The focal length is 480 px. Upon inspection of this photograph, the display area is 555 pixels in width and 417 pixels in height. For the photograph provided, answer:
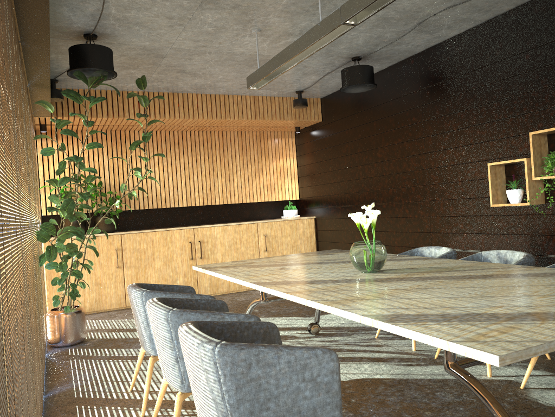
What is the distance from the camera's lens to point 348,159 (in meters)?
8.36

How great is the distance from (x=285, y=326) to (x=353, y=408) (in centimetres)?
260

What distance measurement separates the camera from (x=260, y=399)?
2.07 metres

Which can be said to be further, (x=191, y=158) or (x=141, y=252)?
(x=191, y=158)

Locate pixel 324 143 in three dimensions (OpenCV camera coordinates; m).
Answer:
(0.88, -1.22, 9.06)

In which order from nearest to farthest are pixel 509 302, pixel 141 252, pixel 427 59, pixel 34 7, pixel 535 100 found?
pixel 509 302 < pixel 34 7 < pixel 535 100 < pixel 427 59 < pixel 141 252

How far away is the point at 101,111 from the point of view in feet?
24.9

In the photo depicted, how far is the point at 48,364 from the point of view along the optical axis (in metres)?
5.13

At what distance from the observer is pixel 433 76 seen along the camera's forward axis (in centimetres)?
643

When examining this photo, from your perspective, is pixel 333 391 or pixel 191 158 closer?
pixel 333 391

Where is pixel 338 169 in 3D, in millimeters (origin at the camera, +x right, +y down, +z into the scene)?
(1100, -709, 8675)

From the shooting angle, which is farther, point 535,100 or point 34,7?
point 535,100

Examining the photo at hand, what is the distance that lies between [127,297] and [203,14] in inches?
195

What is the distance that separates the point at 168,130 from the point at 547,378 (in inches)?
280

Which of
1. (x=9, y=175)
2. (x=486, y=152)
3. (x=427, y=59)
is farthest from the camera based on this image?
(x=427, y=59)

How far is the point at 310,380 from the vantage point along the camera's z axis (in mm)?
2153

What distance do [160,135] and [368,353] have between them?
6.05m

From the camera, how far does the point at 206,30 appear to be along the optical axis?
5301 millimetres

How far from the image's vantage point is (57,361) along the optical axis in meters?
5.18

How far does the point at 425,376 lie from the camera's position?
4.00 meters

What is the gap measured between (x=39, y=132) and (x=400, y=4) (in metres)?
6.15

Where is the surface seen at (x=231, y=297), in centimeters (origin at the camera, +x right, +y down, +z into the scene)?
(-80, 154, 830)

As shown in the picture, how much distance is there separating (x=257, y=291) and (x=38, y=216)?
3.98 m
